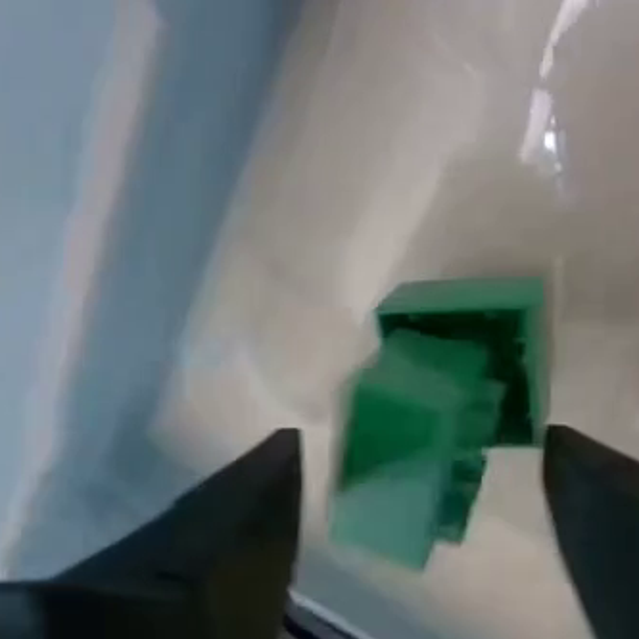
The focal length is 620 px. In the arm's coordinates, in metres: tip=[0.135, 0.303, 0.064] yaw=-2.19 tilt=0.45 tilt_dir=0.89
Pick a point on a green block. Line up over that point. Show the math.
Green block: at (438, 415)
Going straight down, the gripper lands at: (421, 459)
Offset right in the image ≈ 0.004 m
Offset up in the image ≈ 0.012 m
Image right, in the arm's axes = (cos(yaw), sin(yaw)) = (cos(-2.19), sin(-2.19)) = (-0.580, -0.814)
Image up, in the arm's axes = (-sin(yaw), cos(yaw)) = (0.814, -0.580)
Move = offset right × image right + offset up × image up = 0.004 × (-0.580, -0.814) + 0.012 × (0.814, -0.580) = (0.007, -0.010) m
Goal = tip + move = (0.135, 0.303) + (0.007, -0.010) = (0.142, 0.293) m
Distance to move = √(0.007² + (-0.010)²) = 0.012 m
Lined up to begin with (within 0.02 m)? 0.012 < 0.02, so yes
